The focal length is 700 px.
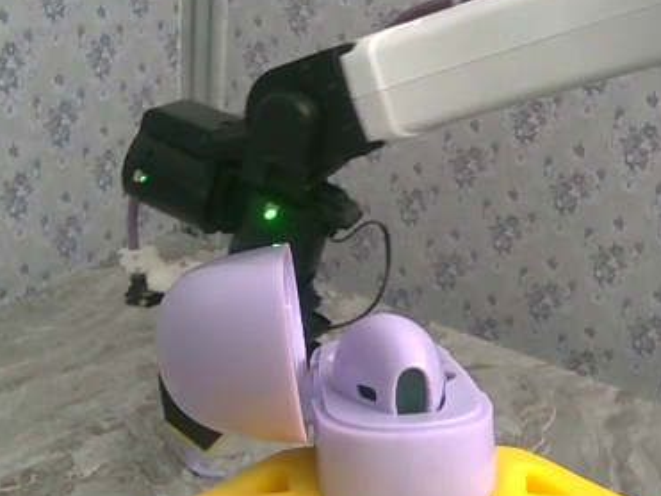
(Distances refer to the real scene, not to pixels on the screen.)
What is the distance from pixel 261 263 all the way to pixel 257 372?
0.012m

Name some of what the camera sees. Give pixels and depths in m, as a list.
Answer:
- case (403, 493): 0.071 m

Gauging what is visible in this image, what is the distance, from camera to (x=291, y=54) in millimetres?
840

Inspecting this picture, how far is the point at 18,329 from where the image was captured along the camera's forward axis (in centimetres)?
69.4

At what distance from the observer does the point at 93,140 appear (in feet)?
2.635

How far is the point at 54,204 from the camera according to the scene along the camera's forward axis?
2.565 ft

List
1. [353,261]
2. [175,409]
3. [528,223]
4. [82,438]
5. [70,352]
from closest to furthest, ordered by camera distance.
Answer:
[175,409] < [82,438] < [70,352] < [528,223] < [353,261]

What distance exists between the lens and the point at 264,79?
14.66 inches

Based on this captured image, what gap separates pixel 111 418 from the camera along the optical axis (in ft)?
1.922

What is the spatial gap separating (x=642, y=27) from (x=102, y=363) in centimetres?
53.5

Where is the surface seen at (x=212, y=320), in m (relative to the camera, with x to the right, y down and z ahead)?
(-0.013, 0.008, 0.077)

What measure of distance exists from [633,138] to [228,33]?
49.9 cm

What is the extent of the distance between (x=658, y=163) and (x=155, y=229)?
2.016ft

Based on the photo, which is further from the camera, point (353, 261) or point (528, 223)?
point (353, 261)

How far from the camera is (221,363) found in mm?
76

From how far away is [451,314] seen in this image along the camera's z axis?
0.838 meters

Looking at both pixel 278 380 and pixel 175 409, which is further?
pixel 175 409

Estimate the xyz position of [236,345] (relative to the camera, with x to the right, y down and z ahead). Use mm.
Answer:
(-10, 10, 75)
